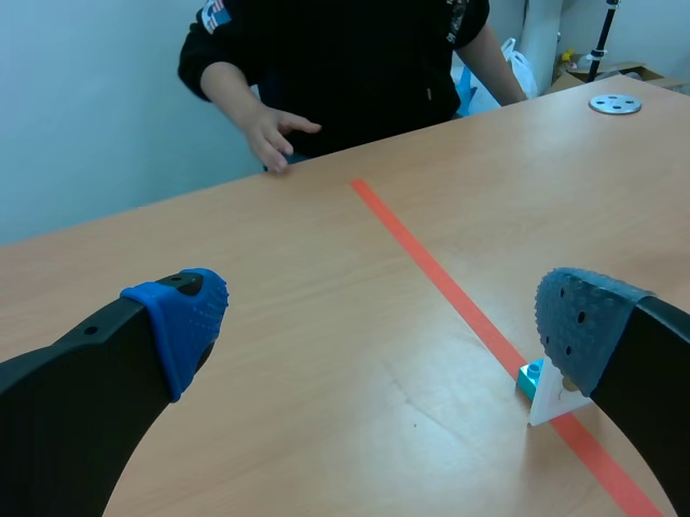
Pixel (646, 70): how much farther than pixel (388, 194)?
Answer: Approximately 60.1 in.
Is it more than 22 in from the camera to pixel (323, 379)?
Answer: No.
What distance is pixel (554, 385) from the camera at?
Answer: Approximately 11.1 in.
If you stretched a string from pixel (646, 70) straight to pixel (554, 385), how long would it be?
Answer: Approximately 97.5 in.
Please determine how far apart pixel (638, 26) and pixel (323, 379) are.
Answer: Approximately 100.1 in.
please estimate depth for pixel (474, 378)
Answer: Approximately 13.4 in.
